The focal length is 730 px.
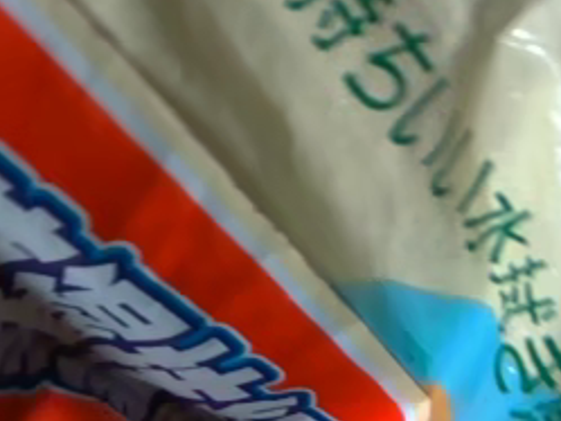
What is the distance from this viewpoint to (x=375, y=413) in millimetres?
85

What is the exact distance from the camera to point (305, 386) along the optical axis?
0.268 ft

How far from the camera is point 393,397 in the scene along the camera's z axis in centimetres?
8.4

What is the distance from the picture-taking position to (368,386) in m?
0.083
